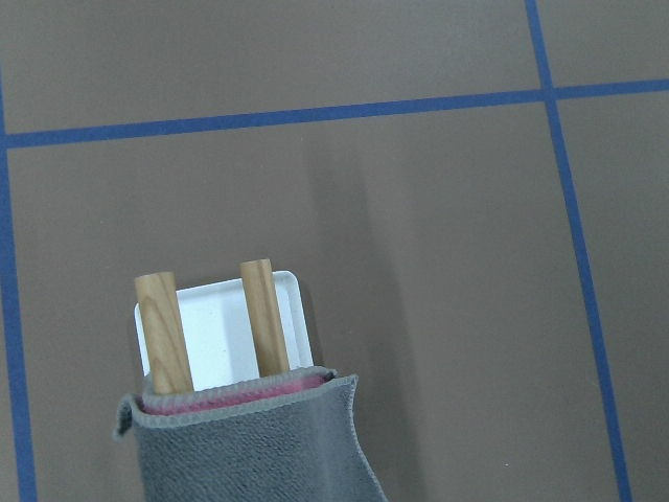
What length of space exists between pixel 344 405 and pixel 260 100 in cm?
21.7

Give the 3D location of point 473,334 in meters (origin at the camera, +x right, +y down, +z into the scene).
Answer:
(0.100, 0.058, 0.352)

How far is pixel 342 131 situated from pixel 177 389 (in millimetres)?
227

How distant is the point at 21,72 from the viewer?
322 mm

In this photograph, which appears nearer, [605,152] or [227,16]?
[227,16]

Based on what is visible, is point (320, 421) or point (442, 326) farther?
point (442, 326)

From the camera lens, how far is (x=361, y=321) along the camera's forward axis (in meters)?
0.340

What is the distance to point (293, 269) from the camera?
33.7 centimetres

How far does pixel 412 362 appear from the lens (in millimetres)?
342

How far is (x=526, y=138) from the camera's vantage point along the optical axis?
1.237 ft

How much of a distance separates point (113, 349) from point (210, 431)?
152mm

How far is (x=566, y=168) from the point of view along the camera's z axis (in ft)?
1.245

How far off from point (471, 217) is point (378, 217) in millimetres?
71

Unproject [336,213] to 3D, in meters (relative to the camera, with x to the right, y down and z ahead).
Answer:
(0.001, -0.028, 0.346)

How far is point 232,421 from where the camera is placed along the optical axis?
0.197m

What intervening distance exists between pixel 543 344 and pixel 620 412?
0.079 m

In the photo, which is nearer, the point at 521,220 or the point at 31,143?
the point at 31,143

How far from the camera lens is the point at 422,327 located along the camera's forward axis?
346mm

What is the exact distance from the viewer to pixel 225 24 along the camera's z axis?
1.146ft

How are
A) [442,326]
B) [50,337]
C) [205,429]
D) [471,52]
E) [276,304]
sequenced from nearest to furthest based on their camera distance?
[205,429] < [276,304] < [50,337] < [442,326] < [471,52]

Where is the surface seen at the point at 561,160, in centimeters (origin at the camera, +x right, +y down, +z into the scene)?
(17.7, -7.3, 38.0)

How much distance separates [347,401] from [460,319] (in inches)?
4.07

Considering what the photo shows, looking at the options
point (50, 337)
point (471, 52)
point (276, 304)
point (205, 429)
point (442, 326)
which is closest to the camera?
point (205, 429)
